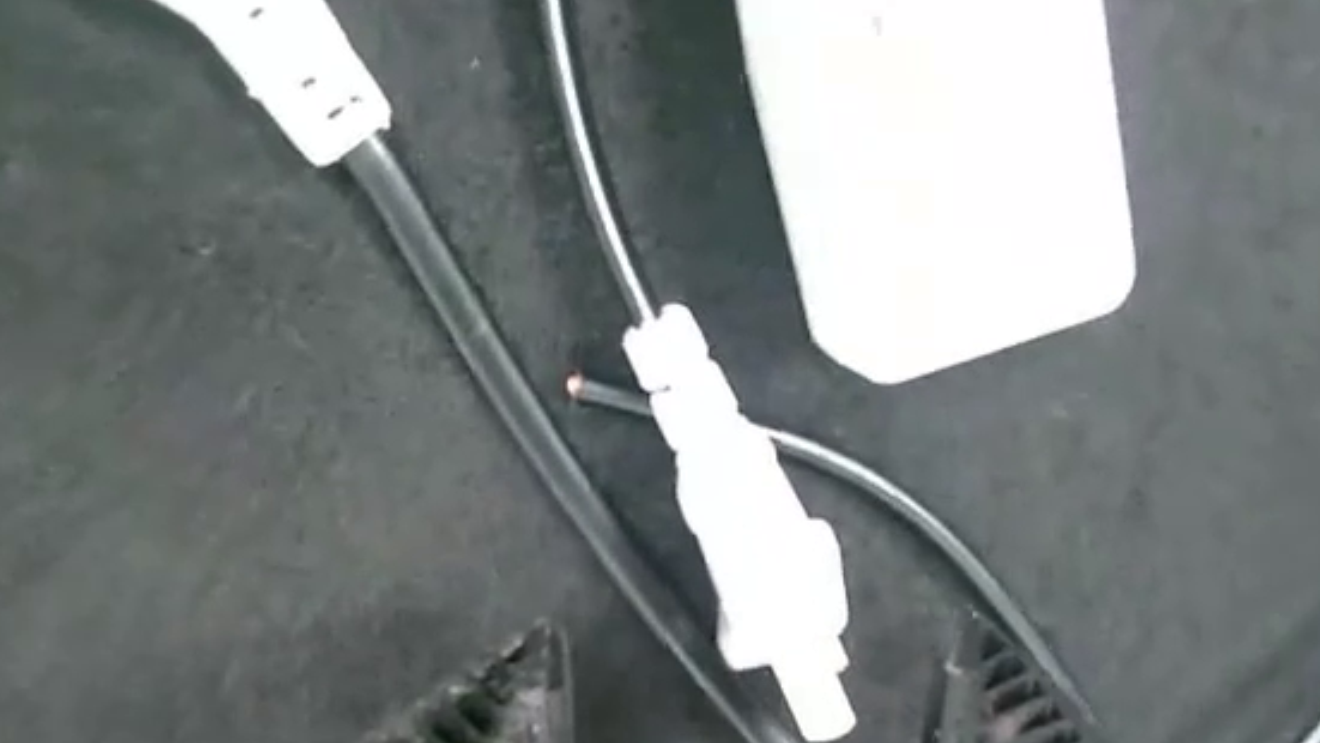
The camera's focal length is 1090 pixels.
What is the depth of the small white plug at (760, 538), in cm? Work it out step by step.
Real size ~ 5.5 cm
Edges: (688, 310), (825, 742)
Size in pixels = sqrt((825 - 688)**2 + (742 - 310)**2) = 453 px
Depth = focal length * real size / size in pixels = 1090 * 5.5 / 453 = 13.2 cm
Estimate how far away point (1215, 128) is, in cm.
12.9
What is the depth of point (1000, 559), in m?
0.150
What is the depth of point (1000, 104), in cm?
9.9
